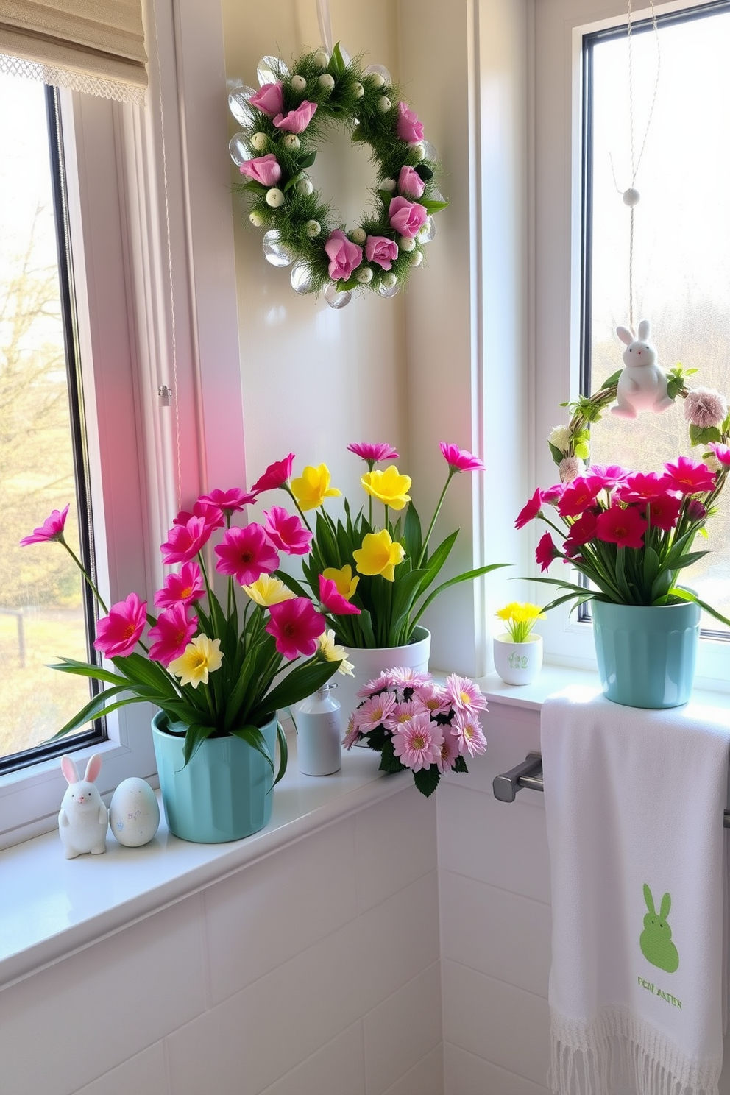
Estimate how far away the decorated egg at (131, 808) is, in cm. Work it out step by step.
Edges: (134, 777), (134, 847)
Physical size ≈ 8.5 cm
Apparent size = 847 - 777 = 70 px
Focal length ≈ 890 px
Depth = focal length × physical size / apparent size = 890 × 8.5 / 70 = 108.1 cm
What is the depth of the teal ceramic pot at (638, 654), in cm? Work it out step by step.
Edges: (646, 606), (646, 709)
Physical size ≈ 13.6 cm
Apparent size = 709 - 606 = 103 px
Depth = focal length × physical size / apparent size = 890 × 13.6 / 103 = 117.5 cm
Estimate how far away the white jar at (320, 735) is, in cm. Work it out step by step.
Edges: (323, 685), (328, 775)
Physical size ≈ 12.7 cm
Apparent size = √((328 - 323)² + (775 - 685)²) = 90 px
Depth = focal length × physical size / apparent size = 890 × 12.7 / 90 = 125.6 cm
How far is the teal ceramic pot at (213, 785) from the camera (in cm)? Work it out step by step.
Edges: (179, 723), (179, 838)
Physical size ≈ 13.8 cm
Apparent size = 838 - 723 = 115 px
Depth = focal length × physical size / apparent size = 890 × 13.8 / 115 = 106.8 cm
